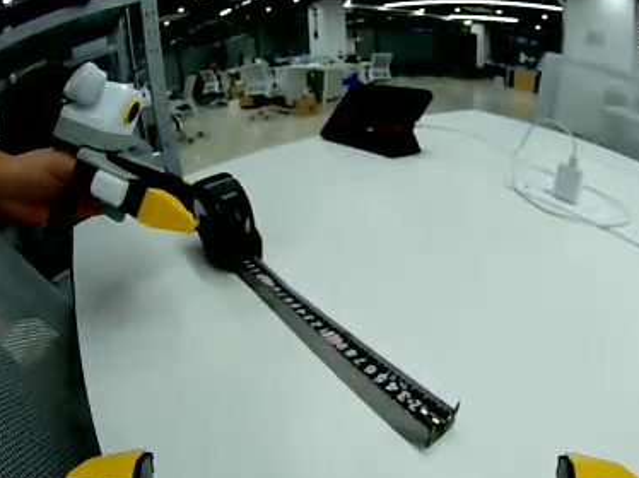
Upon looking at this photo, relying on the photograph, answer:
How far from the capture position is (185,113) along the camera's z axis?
4624mm

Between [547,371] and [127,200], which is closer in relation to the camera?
[547,371]

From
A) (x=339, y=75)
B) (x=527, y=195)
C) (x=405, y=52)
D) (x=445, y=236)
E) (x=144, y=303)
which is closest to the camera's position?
(x=144, y=303)

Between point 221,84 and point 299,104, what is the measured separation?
1.73m

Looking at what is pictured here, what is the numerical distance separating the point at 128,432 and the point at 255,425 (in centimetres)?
9.2

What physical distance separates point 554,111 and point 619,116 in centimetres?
23.3

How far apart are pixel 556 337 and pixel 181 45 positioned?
20.646 feet

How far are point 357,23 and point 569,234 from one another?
20.491ft

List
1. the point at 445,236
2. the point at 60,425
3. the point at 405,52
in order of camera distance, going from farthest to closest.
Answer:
the point at 405,52 → the point at 445,236 → the point at 60,425

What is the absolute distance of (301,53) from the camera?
5.57 metres

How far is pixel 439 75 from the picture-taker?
17.744 ft

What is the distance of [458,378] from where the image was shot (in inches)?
8.45

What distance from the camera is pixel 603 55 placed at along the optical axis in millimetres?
3247

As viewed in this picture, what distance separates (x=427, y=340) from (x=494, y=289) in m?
0.09

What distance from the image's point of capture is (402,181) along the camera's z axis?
20.06 inches

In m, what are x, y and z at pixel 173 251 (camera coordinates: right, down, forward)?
(-0.172, 0.012, 0.401)

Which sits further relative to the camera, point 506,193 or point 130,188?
point 506,193

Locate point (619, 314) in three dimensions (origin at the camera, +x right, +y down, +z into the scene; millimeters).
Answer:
(271, 61, 239)

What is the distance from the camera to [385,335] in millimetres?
257

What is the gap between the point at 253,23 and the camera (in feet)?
17.34

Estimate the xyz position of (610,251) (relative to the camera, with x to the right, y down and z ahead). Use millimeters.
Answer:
(341, 5, 325)

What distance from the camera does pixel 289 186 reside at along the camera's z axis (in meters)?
0.52
